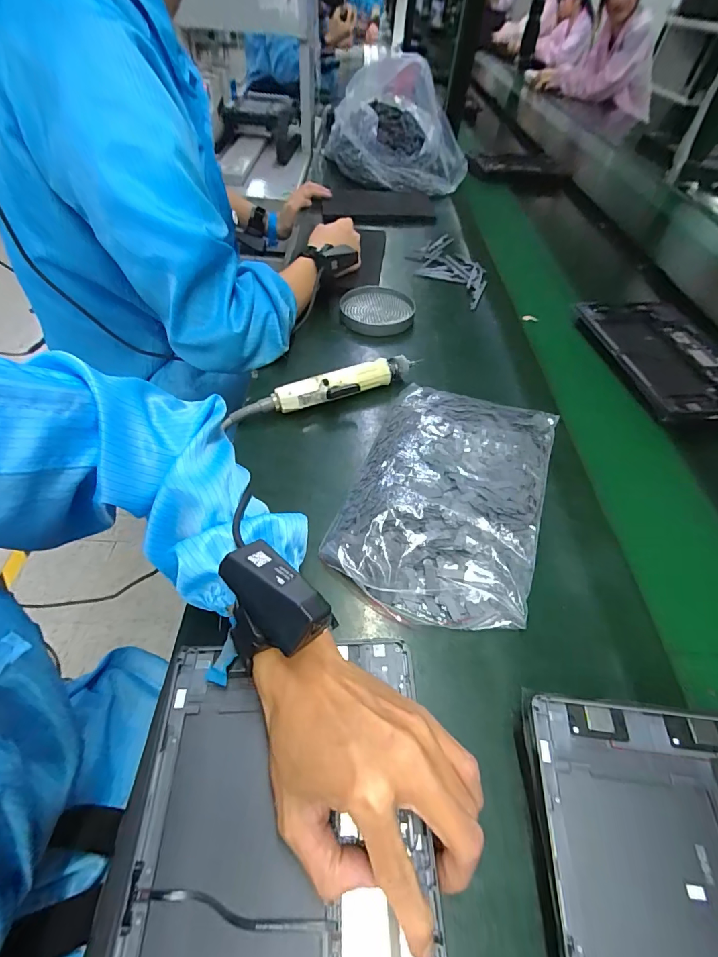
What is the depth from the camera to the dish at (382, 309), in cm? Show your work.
Opposite edges: (339, 311), (415, 311)
Real size parallel to the image plane ≈ 11.9 cm
Apparent size = 415 - 339 = 76 px
Focal length ≈ 410 px
Distance = focal length · real size / apparent size = 410 · 11.9 / 76 = 64.2 cm
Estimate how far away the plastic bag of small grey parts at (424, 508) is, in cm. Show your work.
Opposite edges: (455, 393), (418, 625)
Real size parallel to the image plane ≈ 23.7 cm
Apparent size = √((455 - 418)² + (625 - 393)²) = 235 px
Distance = focal length · real size / apparent size = 410 · 23.7 / 235 = 41.3 cm
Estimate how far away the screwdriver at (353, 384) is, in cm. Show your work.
Opposite edges: (274, 404), (416, 363)
Real size parallel to the image plane ≈ 18.4 cm
Apparent size = √((416 - 274)² + (404 - 363)²) = 148 px
Distance = focal length · real size / apparent size = 410 · 18.4 / 148 = 51.0 cm
